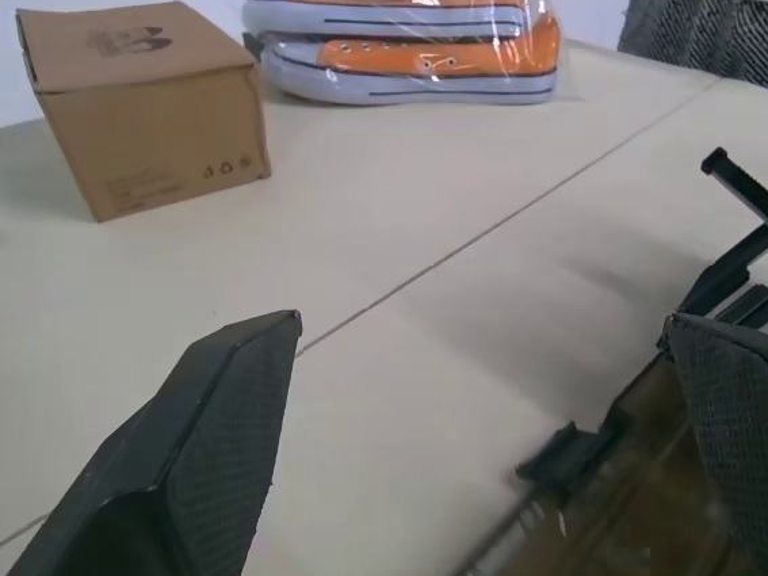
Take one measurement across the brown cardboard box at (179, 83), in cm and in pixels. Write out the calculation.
Physical size ≈ 12.2 cm
Edges: (47, 119), (255, 64)
Apparent size = sqrt((255 - 47)^2 + (119 - 64)^2) = 215 px
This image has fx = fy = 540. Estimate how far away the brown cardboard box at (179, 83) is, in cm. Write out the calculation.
Depth = focal length * physical size / apparent size = 540 * 12.2 / 215 = 30.6 cm
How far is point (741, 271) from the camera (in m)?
0.223
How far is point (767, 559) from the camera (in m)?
0.071
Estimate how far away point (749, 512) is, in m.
0.076
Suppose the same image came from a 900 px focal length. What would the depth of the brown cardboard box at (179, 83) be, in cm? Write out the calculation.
Depth = focal length * physical size / apparent size = 900 * 12.2 / 215 = 51.1 cm
